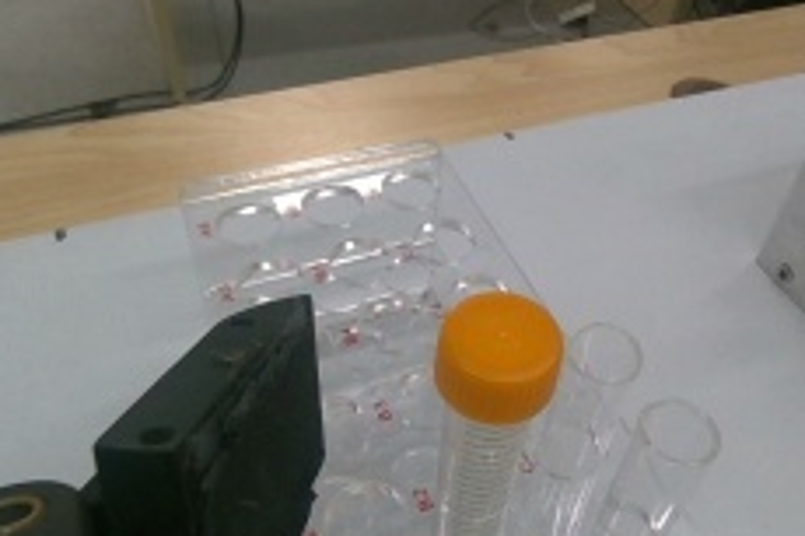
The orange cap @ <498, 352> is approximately 20 millimeters in width.
